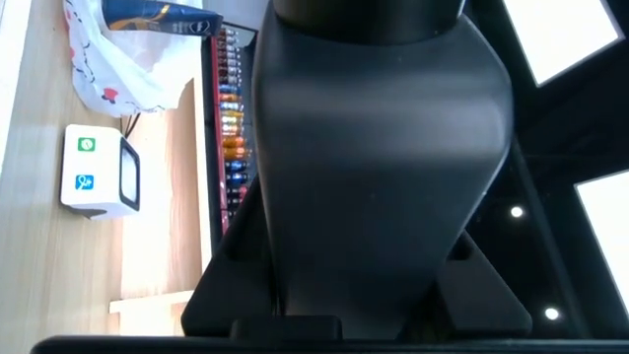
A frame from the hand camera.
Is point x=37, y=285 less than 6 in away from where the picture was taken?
No
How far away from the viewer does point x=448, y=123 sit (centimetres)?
4.7 cm
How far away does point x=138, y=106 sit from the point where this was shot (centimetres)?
46.1 cm
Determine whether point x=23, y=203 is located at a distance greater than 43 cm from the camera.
No
